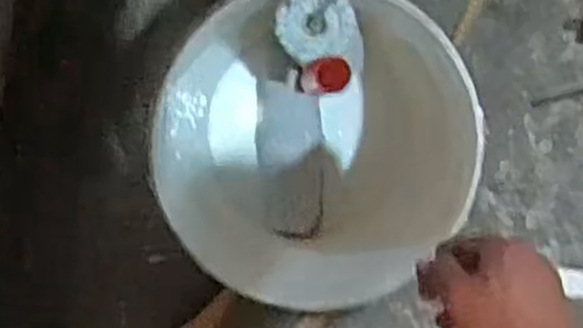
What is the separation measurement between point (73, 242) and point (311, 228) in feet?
0.993

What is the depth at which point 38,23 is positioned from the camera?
0.927m

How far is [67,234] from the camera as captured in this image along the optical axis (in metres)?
0.998

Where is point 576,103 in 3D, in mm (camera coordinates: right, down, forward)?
(335, -71, 960)

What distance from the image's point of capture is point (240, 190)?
95.0 cm

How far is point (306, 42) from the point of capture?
668 millimetres

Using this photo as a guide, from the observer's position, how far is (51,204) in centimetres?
98.4

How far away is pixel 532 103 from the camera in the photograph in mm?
961

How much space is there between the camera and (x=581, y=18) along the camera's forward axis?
37.05 inches

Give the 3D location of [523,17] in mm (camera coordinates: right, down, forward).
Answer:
(269, -169, 952)

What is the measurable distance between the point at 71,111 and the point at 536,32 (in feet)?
1.814

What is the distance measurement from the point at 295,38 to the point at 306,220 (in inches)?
12.37

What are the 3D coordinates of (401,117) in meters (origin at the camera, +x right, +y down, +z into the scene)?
(0.117, -0.048, 0.864)

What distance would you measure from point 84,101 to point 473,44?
0.463 meters

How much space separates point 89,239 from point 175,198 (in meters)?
0.336

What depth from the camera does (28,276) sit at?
0.993 m

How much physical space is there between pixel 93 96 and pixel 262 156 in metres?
0.217

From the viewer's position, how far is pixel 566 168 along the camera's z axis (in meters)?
0.966
